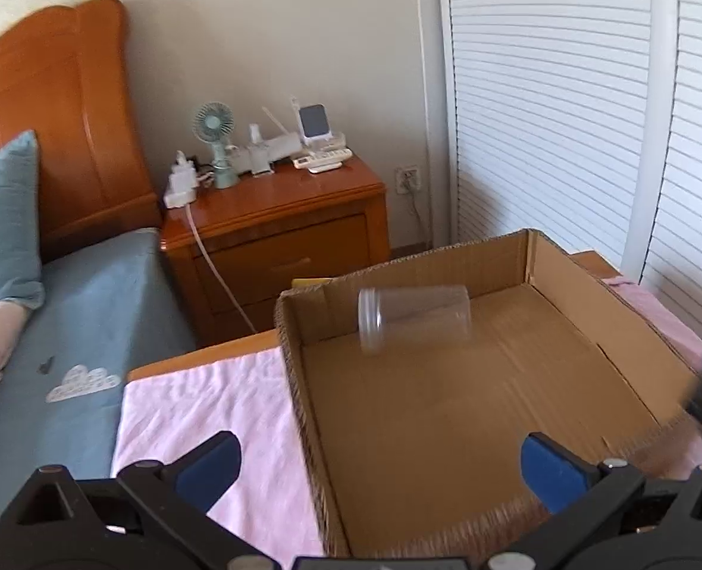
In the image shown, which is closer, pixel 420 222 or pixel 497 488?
pixel 497 488

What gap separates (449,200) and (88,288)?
1082mm

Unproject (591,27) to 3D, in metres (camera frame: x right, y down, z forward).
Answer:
(0.395, -0.455, 0.582)

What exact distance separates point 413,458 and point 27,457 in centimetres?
50.9

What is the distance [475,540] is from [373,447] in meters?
0.122

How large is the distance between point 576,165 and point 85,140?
105.4 cm

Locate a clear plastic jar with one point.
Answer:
(414,317)

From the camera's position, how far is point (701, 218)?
18.45 inches

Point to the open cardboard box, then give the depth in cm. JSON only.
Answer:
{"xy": [612, 341], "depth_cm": 30.9}

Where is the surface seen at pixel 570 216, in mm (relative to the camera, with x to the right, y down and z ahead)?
(450, -152, 833)

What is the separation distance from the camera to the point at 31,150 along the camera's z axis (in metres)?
0.803

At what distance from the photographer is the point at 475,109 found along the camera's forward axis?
42.77 inches

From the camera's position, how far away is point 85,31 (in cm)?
77.9

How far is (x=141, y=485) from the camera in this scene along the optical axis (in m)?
0.079

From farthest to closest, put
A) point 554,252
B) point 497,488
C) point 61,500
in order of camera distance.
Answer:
point 554,252 → point 497,488 → point 61,500

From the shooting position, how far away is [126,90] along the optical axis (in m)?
0.852

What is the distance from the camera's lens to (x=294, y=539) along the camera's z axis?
0.844 ft

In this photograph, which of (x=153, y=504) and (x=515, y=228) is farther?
(x=515, y=228)

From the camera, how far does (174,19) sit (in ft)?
3.044
